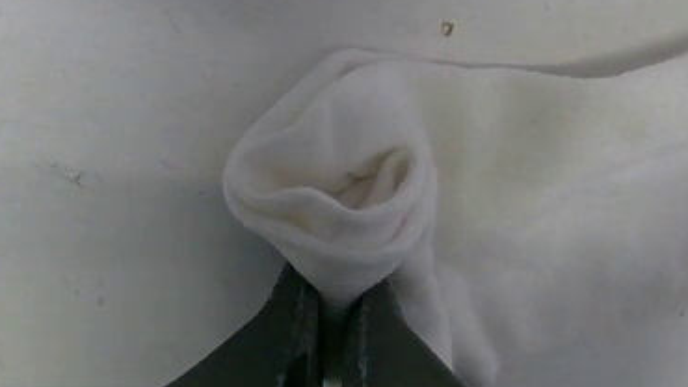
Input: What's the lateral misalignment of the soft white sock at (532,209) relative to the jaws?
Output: 4.3 cm to the right.
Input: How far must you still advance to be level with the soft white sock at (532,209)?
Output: The soft white sock at (532,209) is 2.6 cm ahead.
